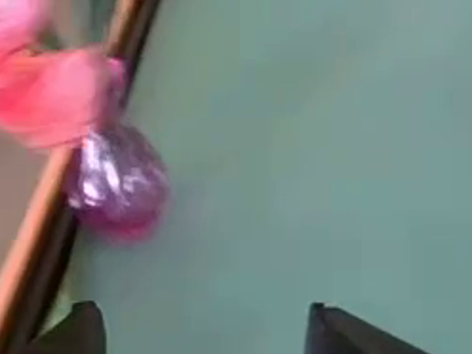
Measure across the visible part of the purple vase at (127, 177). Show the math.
Physical size ≈ 5.5 cm
Edge pixels: (80, 213), (158, 155)
Apparent size = √((158 − 80)² + (213 − 155)²) = 97 px
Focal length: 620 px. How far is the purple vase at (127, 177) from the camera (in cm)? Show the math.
Depth = focal length × physical size ÷ apparent size = 620 × 5.5 ÷ 97 = 35.2 cm
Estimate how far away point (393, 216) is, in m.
0.358
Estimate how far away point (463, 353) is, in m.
0.299
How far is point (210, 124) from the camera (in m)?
0.430
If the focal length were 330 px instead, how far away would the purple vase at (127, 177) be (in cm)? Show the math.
Depth = focal length × physical size ÷ apparent size = 330 × 5.5 ÷ 97 = 18.7 cm
